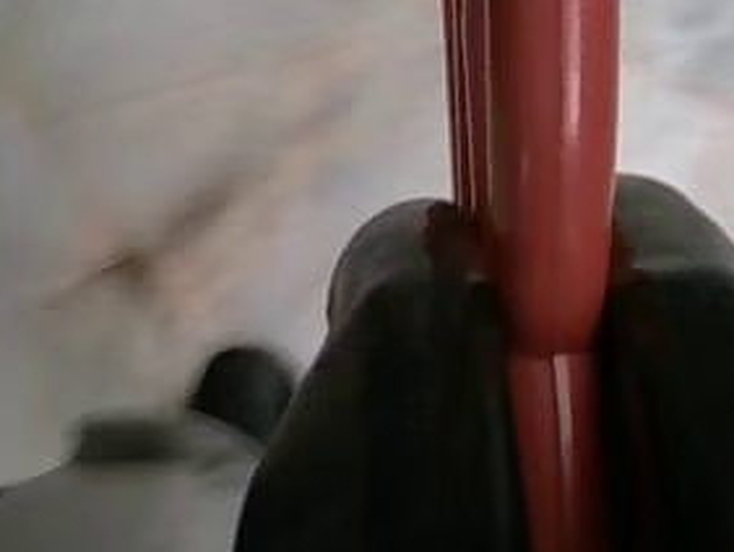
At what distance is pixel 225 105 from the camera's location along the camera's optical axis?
2.028 feet

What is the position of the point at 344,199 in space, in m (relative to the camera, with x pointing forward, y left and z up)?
(0.618, 0.013, 0.045)

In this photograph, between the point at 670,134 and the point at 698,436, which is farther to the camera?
the point at 670,134

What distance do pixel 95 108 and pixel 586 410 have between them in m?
0.589

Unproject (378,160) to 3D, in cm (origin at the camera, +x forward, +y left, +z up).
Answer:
(61.8, -0.7, 6.8)

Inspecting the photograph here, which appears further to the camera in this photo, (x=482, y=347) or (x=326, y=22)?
(x=326, y=22)

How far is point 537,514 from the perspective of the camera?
0.220 ft

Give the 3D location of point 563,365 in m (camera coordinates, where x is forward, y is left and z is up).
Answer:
(0.070, -0.013, -0.006)

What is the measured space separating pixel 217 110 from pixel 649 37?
259 mm

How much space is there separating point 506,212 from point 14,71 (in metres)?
0.612

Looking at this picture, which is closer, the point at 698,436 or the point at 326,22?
the point at 698,436

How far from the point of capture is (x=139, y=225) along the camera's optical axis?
61.6 centimetres

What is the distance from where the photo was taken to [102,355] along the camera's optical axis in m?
0.614

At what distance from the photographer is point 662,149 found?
62.1 cm

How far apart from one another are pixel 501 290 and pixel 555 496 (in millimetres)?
14

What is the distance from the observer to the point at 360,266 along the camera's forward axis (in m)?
0.079

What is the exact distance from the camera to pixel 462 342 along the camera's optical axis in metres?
0.067

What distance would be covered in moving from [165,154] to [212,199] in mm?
38

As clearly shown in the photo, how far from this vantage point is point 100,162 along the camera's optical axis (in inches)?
24.33

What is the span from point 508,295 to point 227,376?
0.546 m

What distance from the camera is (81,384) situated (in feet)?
2.011
